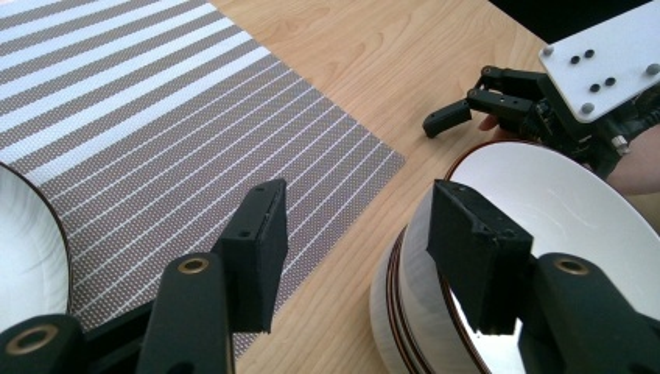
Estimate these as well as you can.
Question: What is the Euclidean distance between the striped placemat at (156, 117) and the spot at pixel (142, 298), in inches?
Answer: approx. 4.9in

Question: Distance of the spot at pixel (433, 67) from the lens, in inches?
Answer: approx. 14.0in

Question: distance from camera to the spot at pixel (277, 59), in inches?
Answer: approx. 11.7in

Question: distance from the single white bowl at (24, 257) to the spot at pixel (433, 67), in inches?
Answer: approx. 14.2in

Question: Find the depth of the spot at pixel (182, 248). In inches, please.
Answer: approx. 7.9in

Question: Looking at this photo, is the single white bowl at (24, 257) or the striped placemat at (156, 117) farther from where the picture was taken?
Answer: the striped placemat

